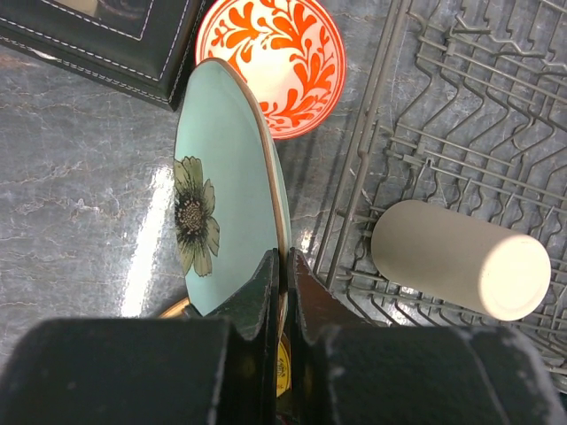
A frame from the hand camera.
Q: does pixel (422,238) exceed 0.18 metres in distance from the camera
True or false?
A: true
